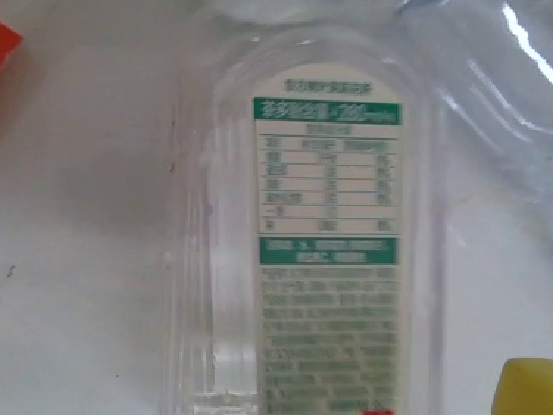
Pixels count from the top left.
In this image, how far are the gripper's fingertips from the white-label bottle at [328, 309]? [centimeters] Number only.
Answer:
2.7
